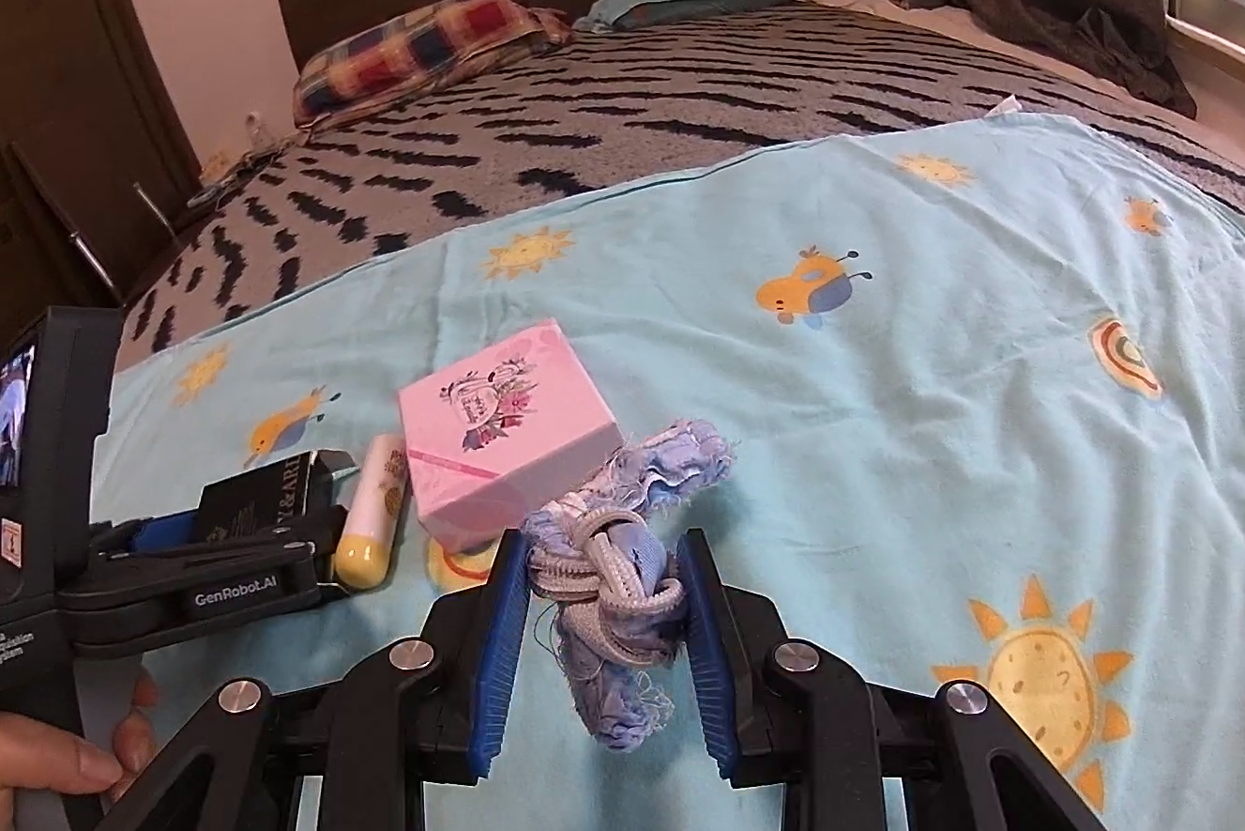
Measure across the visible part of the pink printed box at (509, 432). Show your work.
True span ≈ 7.3 cm
Endpoints: (411, 483), (596, 388)
Span in pixels = sqrt((596 - 411)^2 + (483 - 388)^2) = 208 px
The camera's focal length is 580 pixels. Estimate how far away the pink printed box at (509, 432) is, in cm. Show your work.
Distance = focal length * true span / span in pixels = 580 * 7.3 / 208 = 20.4 cm
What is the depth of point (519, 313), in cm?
29.5
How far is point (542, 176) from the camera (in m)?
0.468
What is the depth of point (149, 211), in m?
1.265
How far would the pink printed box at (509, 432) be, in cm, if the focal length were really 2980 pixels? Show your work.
Distance = focal length * true span / span in pixels = 2980 * 7.3 / 208 = 104.6 cm
